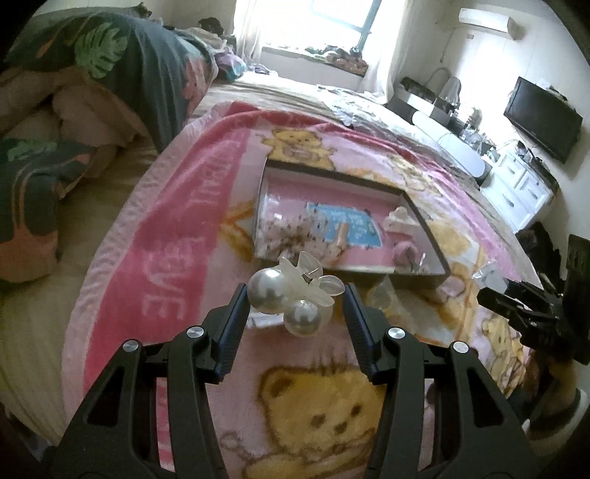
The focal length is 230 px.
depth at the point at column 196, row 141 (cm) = 42
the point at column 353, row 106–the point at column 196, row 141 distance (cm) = 106
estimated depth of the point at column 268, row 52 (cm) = 201
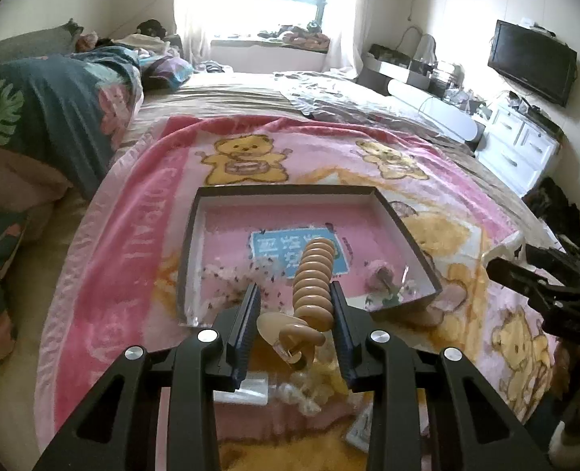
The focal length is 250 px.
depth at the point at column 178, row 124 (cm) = 54
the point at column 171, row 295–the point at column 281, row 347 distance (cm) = 22
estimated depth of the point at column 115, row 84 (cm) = 33
